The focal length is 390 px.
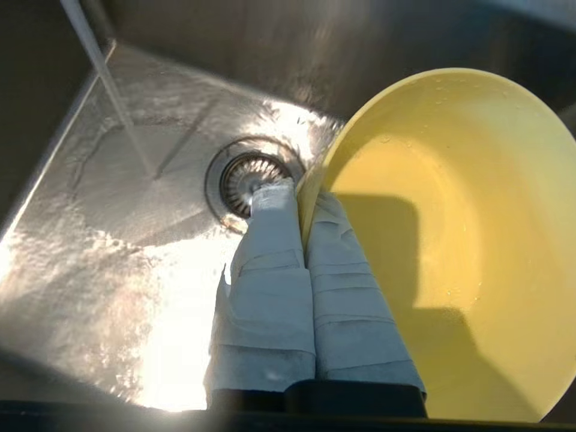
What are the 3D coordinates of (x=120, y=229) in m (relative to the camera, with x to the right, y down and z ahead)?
(-0.194, 0.016, 0.434)

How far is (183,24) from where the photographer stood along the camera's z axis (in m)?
0.409

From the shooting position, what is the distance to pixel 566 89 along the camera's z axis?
1.075 ft

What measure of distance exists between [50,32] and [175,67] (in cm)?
14.4

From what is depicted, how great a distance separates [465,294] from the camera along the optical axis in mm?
209

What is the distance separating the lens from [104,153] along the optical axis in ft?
1.483

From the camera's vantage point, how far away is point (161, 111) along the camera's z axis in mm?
470

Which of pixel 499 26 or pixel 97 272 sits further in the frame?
pixel 97 272

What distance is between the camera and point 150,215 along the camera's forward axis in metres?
0.441

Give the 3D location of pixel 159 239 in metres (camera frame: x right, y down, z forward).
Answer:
(-0.148, 0.027, 0.436)

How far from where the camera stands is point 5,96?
35.3 centimetres

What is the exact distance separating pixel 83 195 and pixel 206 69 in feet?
0.701

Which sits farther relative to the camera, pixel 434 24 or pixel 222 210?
pixel 222 210

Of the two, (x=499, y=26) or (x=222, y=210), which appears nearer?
(x=499, y=26)

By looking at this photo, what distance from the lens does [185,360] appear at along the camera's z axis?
1.347 feet

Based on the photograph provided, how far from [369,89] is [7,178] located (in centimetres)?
39.7

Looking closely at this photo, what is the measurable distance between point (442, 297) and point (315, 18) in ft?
0.878
